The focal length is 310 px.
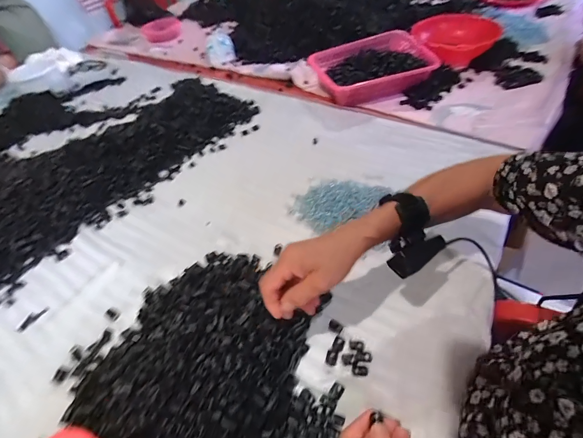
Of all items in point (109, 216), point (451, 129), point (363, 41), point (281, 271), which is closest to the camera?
point (281, 271)

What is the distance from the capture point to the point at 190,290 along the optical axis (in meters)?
0.461

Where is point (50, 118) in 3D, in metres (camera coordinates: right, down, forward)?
(-0.716, -0.299, 0.919)

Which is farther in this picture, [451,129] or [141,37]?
[141,37]

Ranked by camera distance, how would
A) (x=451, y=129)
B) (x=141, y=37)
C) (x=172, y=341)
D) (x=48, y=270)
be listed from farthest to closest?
(x=141, y=37) > (x=451, y=129) > (x=48, y=270) > (x=172, y=341)

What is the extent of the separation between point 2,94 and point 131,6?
678mm

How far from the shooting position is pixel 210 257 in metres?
0.532

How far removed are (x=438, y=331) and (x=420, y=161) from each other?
14.72 inches

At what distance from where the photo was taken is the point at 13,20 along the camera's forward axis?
70.02 inches

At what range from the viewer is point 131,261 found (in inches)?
21.72

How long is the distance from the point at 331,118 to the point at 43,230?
67.3 cm

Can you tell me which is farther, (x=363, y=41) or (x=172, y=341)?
(x=363, y=41)

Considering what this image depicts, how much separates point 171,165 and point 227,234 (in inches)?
10.78

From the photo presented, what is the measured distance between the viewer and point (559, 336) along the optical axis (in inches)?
10.49

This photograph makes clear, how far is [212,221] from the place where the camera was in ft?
1.967

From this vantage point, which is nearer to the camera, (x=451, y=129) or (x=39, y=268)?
(x=39, y=268)

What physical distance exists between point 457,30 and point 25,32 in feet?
7.595

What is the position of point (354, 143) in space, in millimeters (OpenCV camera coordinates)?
(147, -174, 717)

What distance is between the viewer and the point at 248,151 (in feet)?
2.392

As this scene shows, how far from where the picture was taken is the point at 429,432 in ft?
1.125

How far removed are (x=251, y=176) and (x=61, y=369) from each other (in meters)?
0.457

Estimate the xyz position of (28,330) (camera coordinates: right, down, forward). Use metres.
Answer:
(-0.418, 0.177, 0.491)

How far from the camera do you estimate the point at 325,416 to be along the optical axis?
14.79 inches
